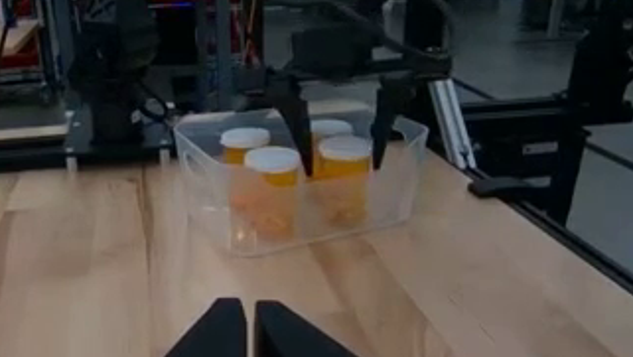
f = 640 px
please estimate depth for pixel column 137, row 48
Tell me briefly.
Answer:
Maybe 67.7 cm.
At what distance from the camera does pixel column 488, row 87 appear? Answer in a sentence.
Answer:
It's roughly 360.8 cm from the lens.
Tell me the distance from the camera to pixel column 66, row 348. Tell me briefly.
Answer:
About 38.7 cm.
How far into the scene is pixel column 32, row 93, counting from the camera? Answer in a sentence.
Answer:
Pixel column 32, row 93 sits about 346.3 cm away.
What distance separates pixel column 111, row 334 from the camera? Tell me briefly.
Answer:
About 40.3 cm.
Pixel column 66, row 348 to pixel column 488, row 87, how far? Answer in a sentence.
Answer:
I get 343.3 cm.
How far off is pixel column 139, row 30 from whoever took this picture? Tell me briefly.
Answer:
Roughly 67.7 cm.
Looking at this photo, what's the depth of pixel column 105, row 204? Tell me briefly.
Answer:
Roughly 60.7 cm.
